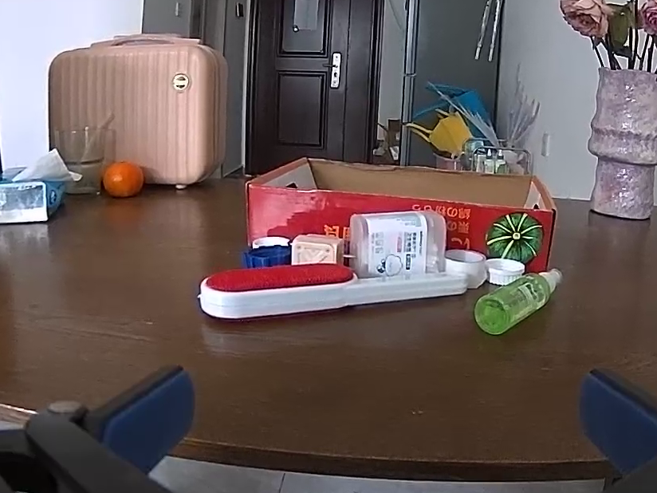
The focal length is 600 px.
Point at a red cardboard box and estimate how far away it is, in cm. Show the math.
Pixel: (297, 198)
Edges: (246, 193), (553, 225)
Size in pixels = √((553 − 246)² + (225 − 193)²) = 309 px
Physical size ≈ 32.6 cm
Depth = focal length × physical size / size in pixels = 600 × 32.6 / 309 = 63.3 cm
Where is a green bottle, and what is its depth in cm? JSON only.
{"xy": [500, 309], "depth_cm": 45.6}
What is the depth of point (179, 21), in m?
3.444
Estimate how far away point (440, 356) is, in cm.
41.5
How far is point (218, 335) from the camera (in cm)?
42.6
